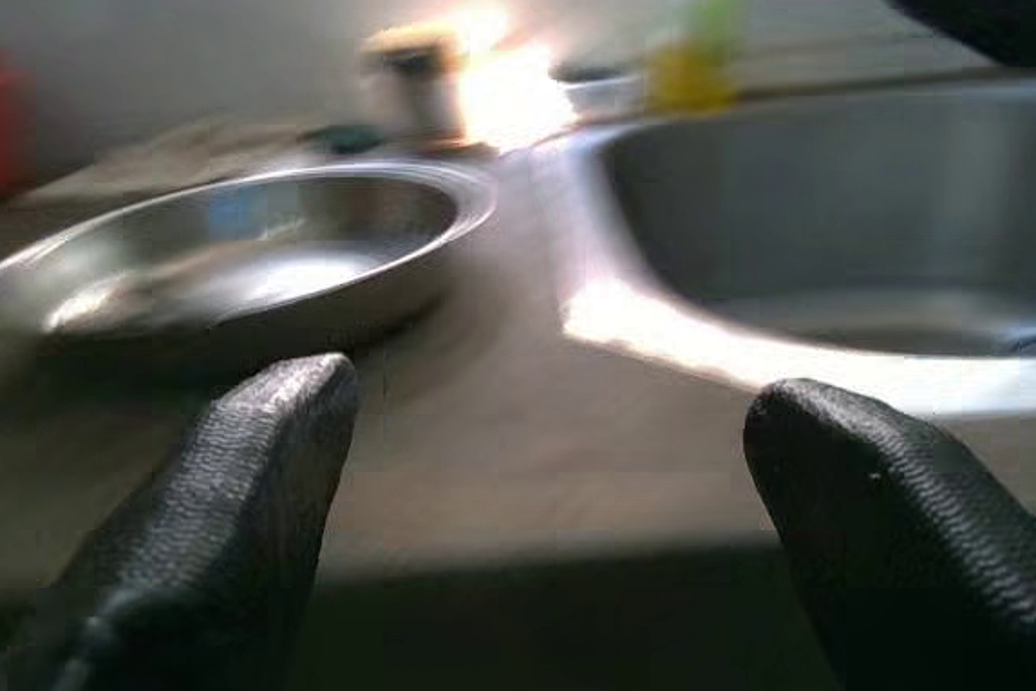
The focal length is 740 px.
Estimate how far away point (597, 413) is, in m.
0.205
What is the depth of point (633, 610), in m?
0.159
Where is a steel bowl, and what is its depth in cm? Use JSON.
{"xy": [239, 274], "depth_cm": 33.6}
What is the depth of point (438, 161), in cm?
53.5
